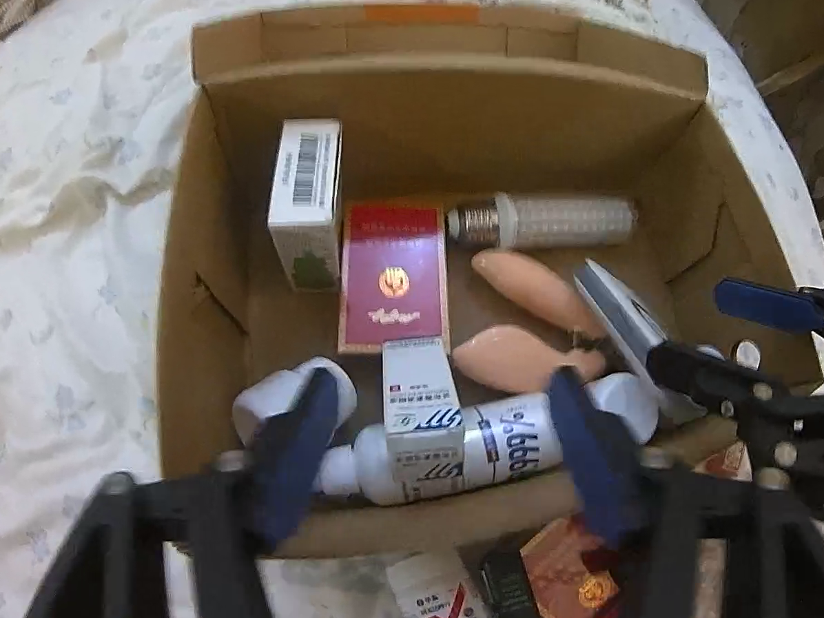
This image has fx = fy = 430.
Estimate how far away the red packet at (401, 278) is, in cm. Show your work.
Real size ~ 5.1 cm
Opposite edges: (342, 278), (446, 278)
Size in the image = 446 - 342 = 104 px
Distance = focal length * real size / size in the image = 430 * 5.1 / 104 = 21.1 cm
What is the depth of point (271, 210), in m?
0.156
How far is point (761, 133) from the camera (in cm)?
36.5
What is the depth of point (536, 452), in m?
0.137
